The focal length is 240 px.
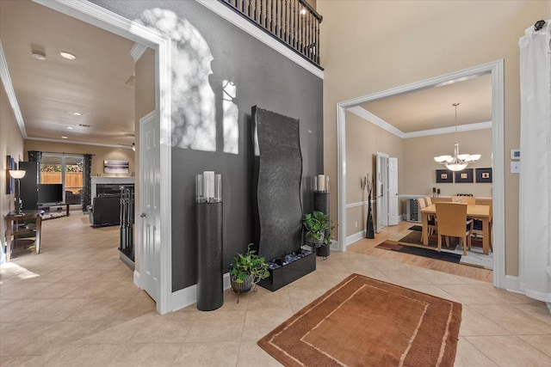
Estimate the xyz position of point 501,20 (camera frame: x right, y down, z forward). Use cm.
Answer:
(257, -186, 268)

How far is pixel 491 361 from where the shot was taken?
157 cm

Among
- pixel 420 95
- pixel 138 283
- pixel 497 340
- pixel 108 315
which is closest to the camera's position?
pixel 497 340

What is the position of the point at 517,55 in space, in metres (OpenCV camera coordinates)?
(2.65, -1.40, 2.57)

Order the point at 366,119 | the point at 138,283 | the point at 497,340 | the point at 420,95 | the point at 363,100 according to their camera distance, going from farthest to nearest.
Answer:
1. the point at 366,119
2. the point at 420,95
3. the point at 363,100
4. the point at 138,283
5. the point at 497,340

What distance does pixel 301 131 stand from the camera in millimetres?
3875

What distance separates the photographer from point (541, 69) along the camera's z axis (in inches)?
89.6

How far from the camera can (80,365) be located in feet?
5.08

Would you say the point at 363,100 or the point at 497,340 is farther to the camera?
the point at 363,100

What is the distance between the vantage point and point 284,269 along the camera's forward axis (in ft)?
9.01

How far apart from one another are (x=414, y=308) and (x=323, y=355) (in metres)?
1.16

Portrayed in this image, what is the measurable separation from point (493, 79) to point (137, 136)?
428cm

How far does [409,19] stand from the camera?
3322 millimetres

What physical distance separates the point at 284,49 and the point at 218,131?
188cm

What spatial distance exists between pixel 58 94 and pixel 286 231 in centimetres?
560

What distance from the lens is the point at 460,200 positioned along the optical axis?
17.6ft

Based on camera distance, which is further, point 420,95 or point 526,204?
point 420,95

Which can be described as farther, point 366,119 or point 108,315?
point 366,119

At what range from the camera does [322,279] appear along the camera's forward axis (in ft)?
9.61

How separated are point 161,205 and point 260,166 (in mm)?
1173

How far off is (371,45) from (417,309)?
3.68 metres

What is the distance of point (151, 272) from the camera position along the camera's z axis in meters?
2.55

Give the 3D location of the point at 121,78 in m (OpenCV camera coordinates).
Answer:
(-2.74, -1.87, 4.20)
